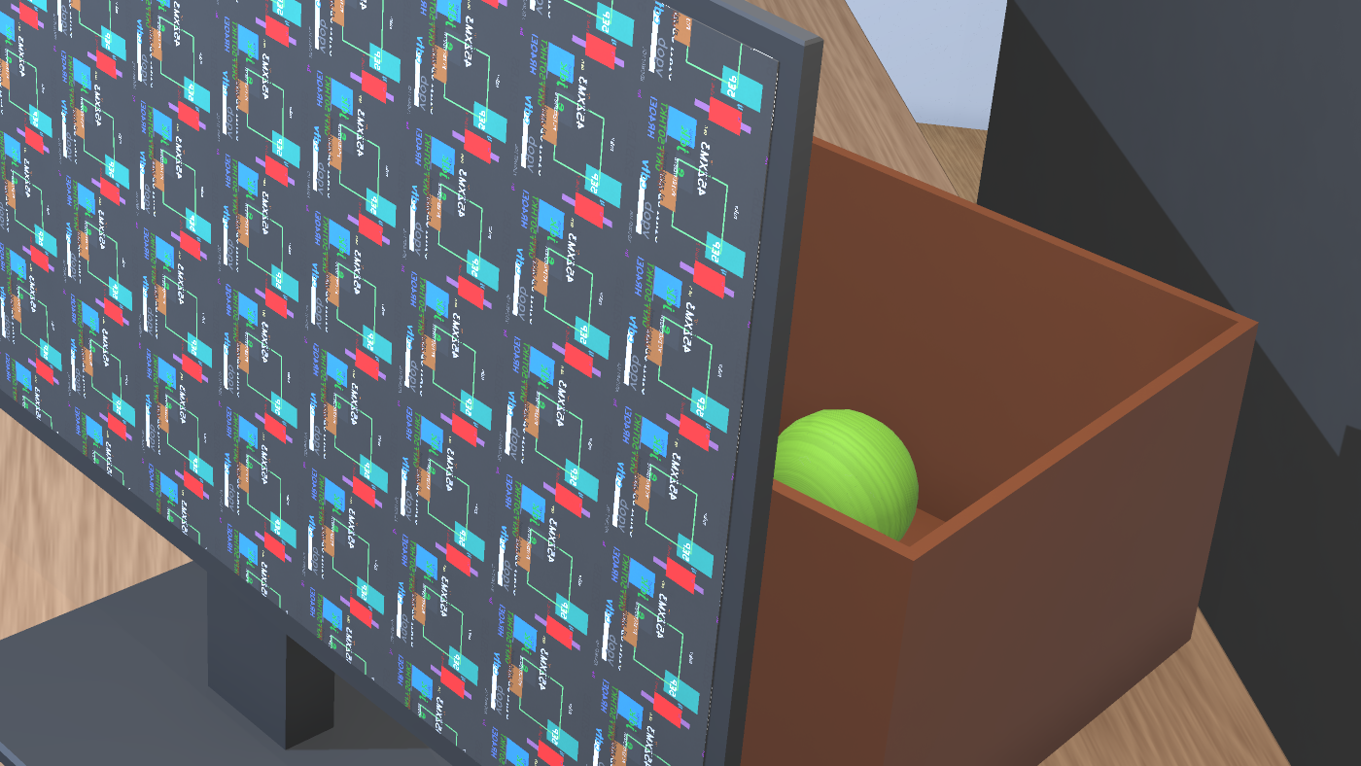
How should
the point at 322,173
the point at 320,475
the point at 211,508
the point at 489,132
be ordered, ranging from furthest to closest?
the point at 211,508 > the point at 320,475 > the point at 322,173 > the point at 489,132

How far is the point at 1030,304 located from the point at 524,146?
436 millimetres

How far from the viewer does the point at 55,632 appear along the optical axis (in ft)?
3.936

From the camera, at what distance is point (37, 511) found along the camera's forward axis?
129.5 centimetres

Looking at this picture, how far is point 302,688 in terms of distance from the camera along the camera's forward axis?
3.721 feet

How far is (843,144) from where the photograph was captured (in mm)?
1706

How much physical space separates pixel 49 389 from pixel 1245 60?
3.111 ft

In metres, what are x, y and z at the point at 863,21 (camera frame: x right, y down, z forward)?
(0.255, -0.503, 3.841)

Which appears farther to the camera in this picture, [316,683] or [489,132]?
[316,683]

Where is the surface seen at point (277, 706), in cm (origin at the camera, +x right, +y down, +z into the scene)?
(-16.6, 13.3, 113.6)

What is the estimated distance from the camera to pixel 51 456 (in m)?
1.336

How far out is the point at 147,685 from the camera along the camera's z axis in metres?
1.173

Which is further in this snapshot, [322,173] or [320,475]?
[320,475]

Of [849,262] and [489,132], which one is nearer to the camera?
[489,132]

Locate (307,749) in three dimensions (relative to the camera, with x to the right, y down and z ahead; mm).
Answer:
(-155, 152, 1144)

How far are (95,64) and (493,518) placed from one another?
0.256m

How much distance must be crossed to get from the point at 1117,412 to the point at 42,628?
0.473 meters

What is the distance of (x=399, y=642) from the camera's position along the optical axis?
103.1cm

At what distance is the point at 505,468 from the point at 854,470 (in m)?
0.305

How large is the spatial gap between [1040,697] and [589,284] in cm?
37.5

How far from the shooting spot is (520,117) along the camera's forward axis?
879mm

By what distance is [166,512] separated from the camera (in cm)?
113.4

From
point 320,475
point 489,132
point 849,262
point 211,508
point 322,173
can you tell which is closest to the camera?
point 489,132
